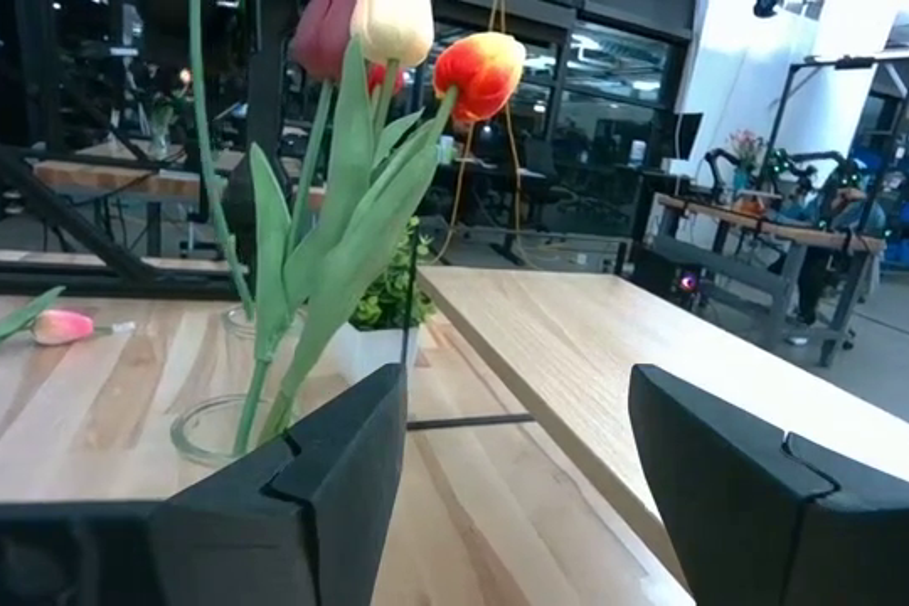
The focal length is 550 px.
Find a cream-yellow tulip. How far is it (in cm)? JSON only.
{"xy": [388, 44], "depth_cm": 21.1}
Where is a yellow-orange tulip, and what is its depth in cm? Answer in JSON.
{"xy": [480, 61], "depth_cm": 21.1}
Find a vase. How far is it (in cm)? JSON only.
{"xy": [366, 347], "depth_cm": 50.3}
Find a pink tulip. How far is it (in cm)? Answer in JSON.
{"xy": [63, 327], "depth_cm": 51.9}
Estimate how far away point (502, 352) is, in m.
0.299
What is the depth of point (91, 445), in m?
0.389
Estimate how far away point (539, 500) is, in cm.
40.9
